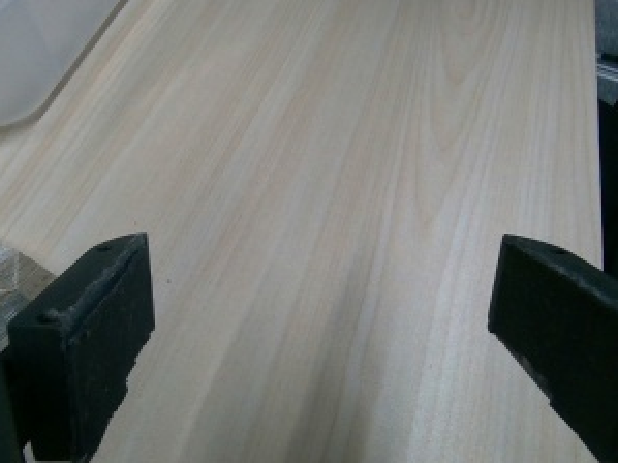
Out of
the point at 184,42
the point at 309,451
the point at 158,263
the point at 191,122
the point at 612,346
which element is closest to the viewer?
the point at 612,346

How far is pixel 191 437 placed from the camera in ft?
0.421

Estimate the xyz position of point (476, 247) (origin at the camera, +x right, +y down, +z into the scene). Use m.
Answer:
(0.064, 0.006, 0.175)

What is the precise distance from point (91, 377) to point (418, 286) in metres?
0.121

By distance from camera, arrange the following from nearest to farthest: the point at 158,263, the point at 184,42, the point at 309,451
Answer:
the point at 309,451
the point at 158,263
the point at 184,42

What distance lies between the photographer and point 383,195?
0.590 ft

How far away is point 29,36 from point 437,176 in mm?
159

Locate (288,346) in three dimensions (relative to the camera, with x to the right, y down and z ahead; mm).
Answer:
(-7, 37, 146)

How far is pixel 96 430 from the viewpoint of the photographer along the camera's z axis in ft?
0.222

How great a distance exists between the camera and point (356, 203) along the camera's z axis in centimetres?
17.6

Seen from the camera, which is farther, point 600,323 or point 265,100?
point 265,100

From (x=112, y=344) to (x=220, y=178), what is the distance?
0.353ft

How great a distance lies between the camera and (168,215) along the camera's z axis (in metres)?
0.161

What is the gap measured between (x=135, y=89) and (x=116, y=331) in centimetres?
14.4

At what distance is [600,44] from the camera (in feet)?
4.683

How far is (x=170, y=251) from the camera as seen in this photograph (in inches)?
6.09

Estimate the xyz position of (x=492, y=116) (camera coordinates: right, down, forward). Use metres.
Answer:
(0.084, -0.053, 0.210)

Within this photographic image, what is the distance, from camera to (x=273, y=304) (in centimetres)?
15.1

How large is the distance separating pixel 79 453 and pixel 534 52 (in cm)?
26.1

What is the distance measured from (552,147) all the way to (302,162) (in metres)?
0.114

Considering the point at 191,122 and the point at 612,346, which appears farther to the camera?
the point at 191,122

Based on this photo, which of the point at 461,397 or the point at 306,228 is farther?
the point at 306,228

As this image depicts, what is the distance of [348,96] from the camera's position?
0.203 metres
